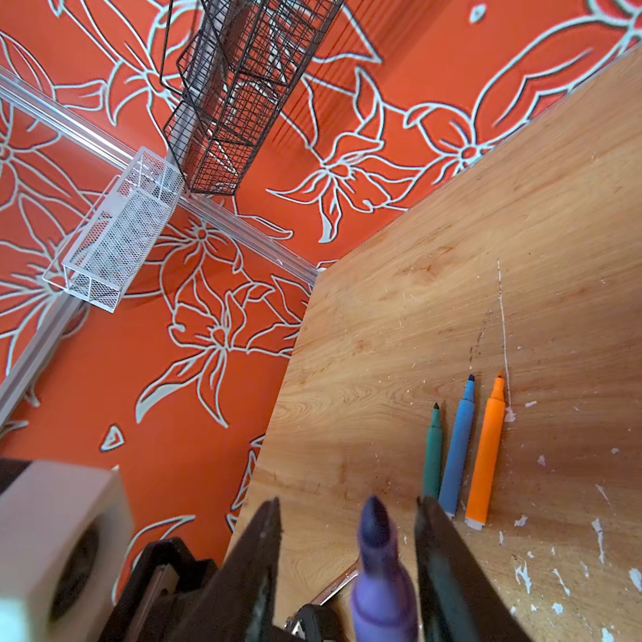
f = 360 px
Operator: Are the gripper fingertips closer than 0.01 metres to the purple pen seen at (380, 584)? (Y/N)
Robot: N
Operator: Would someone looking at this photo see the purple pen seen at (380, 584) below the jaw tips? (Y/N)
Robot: Y
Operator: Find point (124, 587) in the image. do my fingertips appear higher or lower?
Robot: higher
